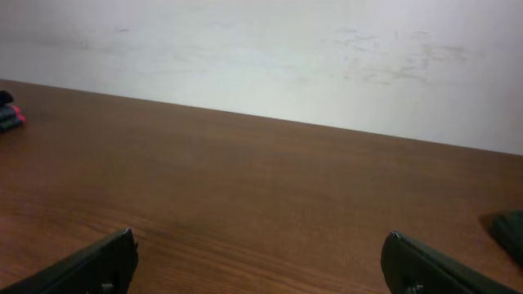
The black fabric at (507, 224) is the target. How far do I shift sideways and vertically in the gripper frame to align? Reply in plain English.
The alignment correction needed for the black fabric at (507, 224) in the tool frame is 0.312 meters right and 0.156 meters down.
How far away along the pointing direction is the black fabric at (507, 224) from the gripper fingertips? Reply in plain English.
Moving straight along its axis, the tool tip reaches the level of the black fabric at (507, 224) after 0.191 meters.
